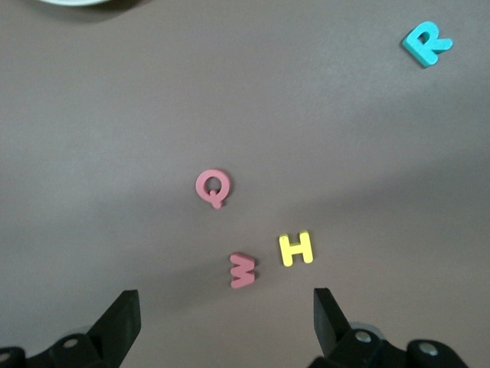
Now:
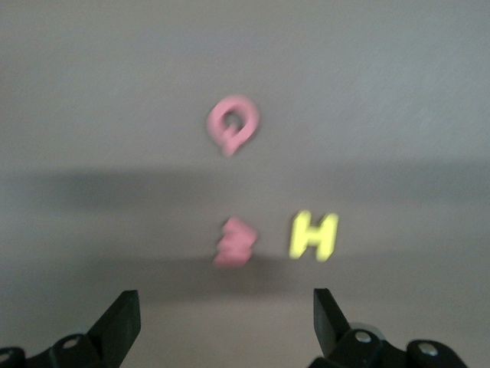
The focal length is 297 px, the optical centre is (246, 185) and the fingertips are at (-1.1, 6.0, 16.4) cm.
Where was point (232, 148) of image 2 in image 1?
[218, 202]
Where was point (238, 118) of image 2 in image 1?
[216, 182]
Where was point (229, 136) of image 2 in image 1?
[213, 195]
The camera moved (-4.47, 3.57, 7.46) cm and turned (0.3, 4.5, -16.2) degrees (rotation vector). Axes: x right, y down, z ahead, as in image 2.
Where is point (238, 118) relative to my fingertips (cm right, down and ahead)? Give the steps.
Match in image 1: (216, 182)
Lens distortion: small
With the camera's turn undone = (216, 182) rotated by (-0.3, -4.5, 16.2) degrees = (194, 172)
Shift in y = 172 - 118 = 54 px
Pixels from centre = 172 - 185 = -13 px
Depth = (focal length × move down - pixels from centre × move ahead) / shift = (297 × 3.57 - (-13) × 7.46) / 54 = (1060.29 - (-96.98)) / 54 = 1157.27 / 54 = 21.4 cm
Right of the camera = (x - centre x) × depth / focal length = (238 - 246) × 21.4 / 297 = -0.6 cm
Down from the camera = (y - centre y) × depth / focal length = (118 - 185) × 21.4 / 297 = -4.8 cm
From the fingertips = (right, down, depth) - fingertips = (-0.6, -4.8, 21.4) - (-1.1, 6.0, 16.4) = (0.5, -10.8, 5.0) cm
Between the fingers? no
